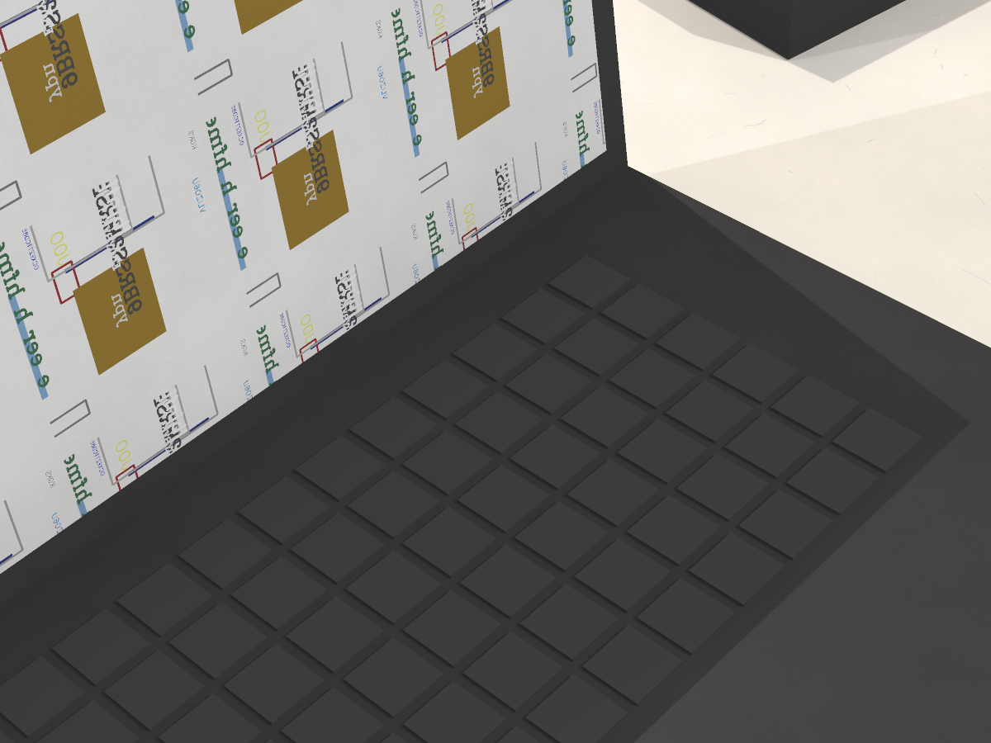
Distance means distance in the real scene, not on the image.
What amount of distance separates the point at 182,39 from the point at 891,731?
0.219 m

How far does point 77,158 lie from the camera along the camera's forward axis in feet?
1.420

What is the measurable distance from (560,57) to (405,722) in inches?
7.90

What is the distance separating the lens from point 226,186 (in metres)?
0.468

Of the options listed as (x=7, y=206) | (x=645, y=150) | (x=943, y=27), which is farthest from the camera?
(x=943, y=27)

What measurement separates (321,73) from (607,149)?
0.122m

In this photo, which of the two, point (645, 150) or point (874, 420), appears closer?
point (874, 420)

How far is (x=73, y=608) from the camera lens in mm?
462

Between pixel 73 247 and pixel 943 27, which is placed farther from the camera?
pixel 943 27

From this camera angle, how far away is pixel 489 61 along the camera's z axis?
0.522 metres

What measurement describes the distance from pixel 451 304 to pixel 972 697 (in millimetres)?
181

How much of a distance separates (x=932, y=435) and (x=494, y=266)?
131 millimetres

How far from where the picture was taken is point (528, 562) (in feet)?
1.530

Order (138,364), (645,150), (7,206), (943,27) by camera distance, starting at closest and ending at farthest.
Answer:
1. (7,206)
2. (138,364)
3. (645,150)
4. (943,27)

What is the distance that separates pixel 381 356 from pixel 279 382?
1.22 inches

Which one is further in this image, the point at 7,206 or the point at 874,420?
the point at 874,420

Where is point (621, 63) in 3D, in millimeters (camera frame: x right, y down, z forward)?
(41, -101, 643)

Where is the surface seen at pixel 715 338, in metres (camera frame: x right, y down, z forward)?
(0.058, -0.009, 0.523)

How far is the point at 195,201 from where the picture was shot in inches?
18.22

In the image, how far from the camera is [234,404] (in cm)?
49.7

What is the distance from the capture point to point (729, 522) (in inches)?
18.69

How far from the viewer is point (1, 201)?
16.61 inches

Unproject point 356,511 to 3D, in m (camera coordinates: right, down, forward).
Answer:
(-0.034, 0.034, 0.481)
